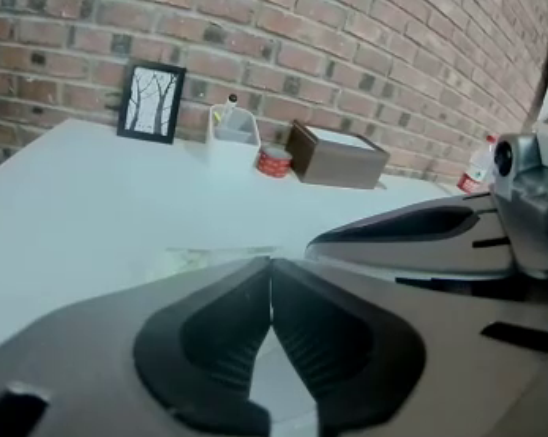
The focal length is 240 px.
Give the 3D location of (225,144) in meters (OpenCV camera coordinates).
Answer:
(-0.082, -0.119, 0.373)

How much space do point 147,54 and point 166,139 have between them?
6.68 inches

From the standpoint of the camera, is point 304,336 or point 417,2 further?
point 417,2

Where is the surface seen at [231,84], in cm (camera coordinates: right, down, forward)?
(-8.7, -26.4, 41.7)

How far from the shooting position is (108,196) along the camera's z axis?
0.271 m

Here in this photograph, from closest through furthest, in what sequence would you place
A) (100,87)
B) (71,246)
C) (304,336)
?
(304,336)
(71,246)
(100,87)

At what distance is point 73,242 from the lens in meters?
0.207

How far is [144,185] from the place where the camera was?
12.33 inches

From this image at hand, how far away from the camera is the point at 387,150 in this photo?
2.116ft

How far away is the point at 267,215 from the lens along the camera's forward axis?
1.173 feet

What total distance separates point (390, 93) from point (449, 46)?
10.31 inches

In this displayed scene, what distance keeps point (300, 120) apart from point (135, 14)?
41.3 centimetres

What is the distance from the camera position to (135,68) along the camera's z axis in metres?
0.333

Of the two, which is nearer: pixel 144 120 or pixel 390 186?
pixel 144 120

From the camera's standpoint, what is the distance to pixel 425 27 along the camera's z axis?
0.422 metres

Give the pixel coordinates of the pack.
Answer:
(215, 254)

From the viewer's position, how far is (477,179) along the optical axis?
0.606 meters

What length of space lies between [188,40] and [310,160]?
1.080 ft
